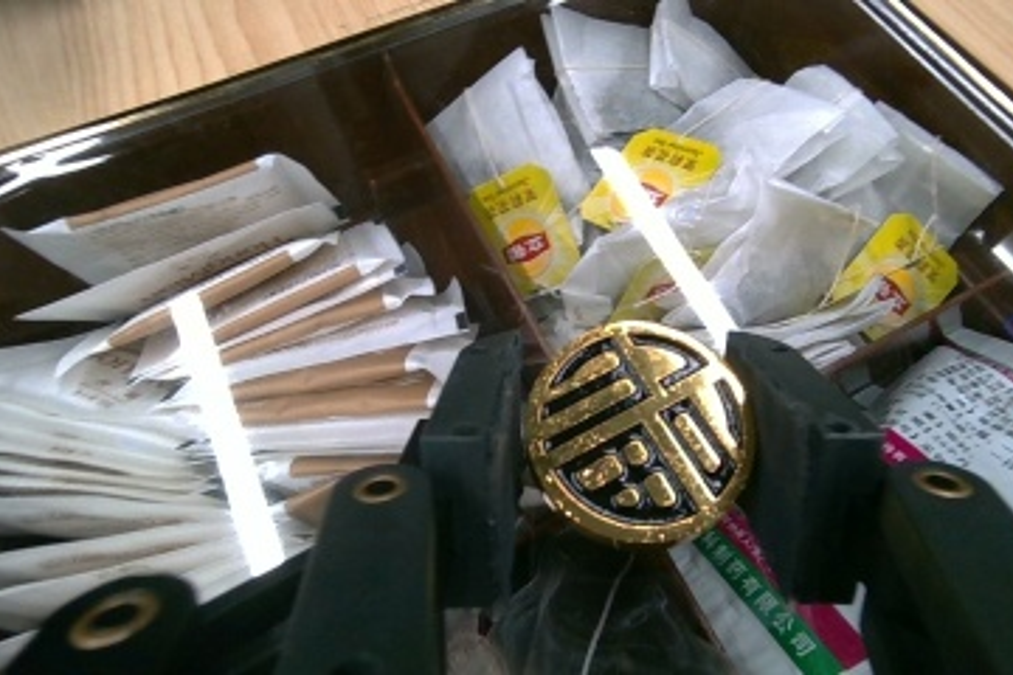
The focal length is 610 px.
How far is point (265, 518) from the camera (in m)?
0.110
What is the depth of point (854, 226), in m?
0.140
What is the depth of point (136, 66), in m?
0.236
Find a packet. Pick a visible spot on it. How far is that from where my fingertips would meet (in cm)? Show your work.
Where the fingertips would meet: pixel (618, 373), depth ≈ 11.2 cm
Packet: pixel (99, 246), depth ≈ 14.4 cm
Ahead = object depth - fingertip depth = 14.4 - 11.2 = 3.2 cm
Right of the fingertips ≈ -12.1 cm
Down from the fingertips ≈ -2.8 cm
Total distance = √(ahead² + right² + down²) = √(3.2² + (-12.1)² + (-2.8)²) = 12.8 cm
